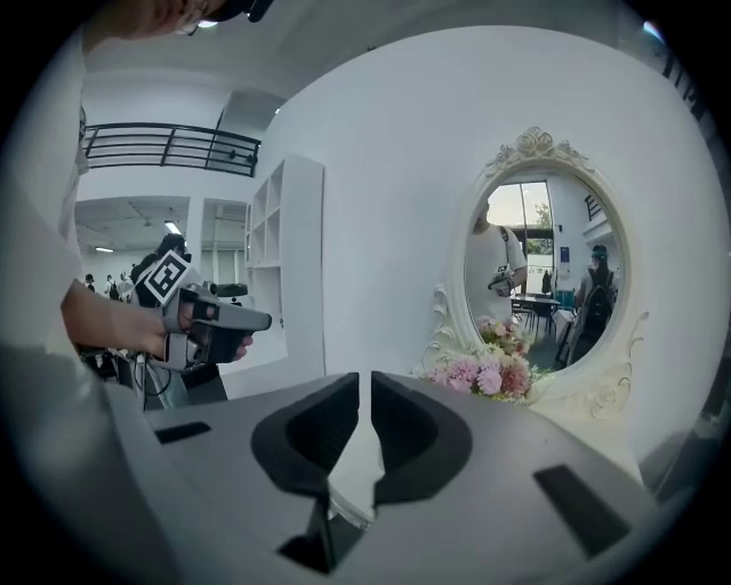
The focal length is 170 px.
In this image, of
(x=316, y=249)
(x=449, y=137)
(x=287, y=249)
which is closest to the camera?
(x=449, y=137)

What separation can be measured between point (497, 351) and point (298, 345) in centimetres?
91.2

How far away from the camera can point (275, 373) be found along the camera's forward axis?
2.672 feet

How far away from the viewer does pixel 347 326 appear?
0.865 meters

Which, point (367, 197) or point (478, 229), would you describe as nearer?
point (478, 229)

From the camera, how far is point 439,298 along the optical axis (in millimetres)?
491

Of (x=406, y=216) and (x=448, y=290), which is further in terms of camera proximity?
(x=406, y=216)

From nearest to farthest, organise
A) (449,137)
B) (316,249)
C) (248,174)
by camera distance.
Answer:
(449,137) < (316,249) < (248,174)

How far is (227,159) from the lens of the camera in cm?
201.8

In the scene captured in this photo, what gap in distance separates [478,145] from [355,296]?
2.467 feet

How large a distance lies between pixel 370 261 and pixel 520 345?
0.638 meters

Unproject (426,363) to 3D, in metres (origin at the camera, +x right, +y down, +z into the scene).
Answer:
(0.204, 0.245, 0.528)

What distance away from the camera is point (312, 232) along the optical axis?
3.047 ft

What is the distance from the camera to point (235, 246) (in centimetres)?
441.5

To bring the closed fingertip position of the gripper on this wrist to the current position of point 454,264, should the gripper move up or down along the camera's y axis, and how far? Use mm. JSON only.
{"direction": "up", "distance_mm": 124}

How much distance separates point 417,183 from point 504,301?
0.500m

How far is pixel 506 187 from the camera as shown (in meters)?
0.354

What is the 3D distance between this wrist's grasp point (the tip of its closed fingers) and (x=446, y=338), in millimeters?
459

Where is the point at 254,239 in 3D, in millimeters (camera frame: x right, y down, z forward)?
(-900, -413, 1237)

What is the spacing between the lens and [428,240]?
54.5 cm

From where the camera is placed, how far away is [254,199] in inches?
47.36

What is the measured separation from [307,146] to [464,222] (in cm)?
134.5

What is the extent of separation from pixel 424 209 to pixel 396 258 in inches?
7.98

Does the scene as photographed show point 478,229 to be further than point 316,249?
No

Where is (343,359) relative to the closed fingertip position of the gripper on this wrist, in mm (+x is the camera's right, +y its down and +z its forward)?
(-112, 328, 800)

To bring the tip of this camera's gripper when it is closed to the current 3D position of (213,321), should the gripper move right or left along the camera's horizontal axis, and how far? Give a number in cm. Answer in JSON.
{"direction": "left", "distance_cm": 17.8}

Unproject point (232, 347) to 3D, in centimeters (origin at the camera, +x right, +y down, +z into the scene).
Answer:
(-18.4, 8.1, 19.9)
